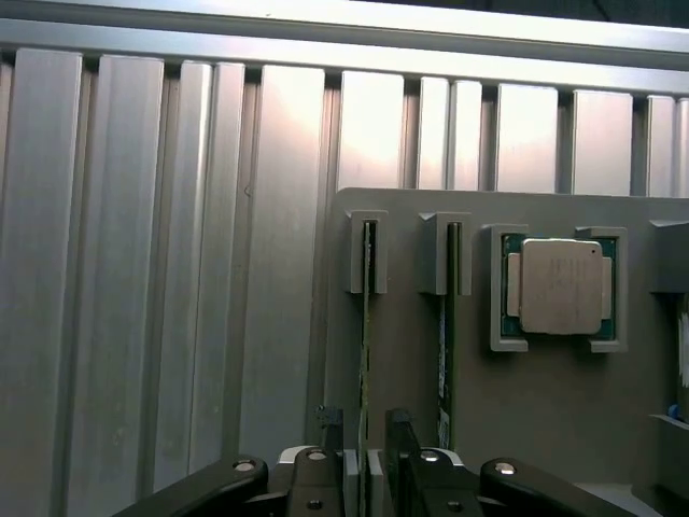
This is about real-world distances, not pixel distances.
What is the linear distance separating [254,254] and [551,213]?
147 millimetres

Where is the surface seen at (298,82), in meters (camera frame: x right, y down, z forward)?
(-0.022, -0.090, 0.211)

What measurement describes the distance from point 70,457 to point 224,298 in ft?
0.342

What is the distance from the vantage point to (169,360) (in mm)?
203

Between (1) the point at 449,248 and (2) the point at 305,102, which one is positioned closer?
(1) the point at 449,248

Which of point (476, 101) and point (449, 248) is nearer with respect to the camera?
point (449, 248)

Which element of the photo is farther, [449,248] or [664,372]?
[664,372]

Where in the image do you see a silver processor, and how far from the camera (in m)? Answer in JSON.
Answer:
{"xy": [556, 284], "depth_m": 0.190}

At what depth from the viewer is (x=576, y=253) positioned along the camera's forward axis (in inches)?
7.52

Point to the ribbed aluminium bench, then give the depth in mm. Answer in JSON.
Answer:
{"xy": [162, 269], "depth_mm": 206}

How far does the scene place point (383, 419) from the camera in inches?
7.81

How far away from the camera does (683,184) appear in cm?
21.7

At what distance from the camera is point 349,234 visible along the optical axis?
188 mm

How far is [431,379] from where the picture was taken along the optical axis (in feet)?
0.657

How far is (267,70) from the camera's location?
21.0 cm

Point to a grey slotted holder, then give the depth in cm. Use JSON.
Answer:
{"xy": [537, 421], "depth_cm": 20.2}

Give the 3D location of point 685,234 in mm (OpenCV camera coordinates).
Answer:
(156, -13, 192)

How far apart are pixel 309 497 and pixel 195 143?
17.6cm

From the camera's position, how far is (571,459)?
203mm

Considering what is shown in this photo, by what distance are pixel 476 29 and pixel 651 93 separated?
98mm
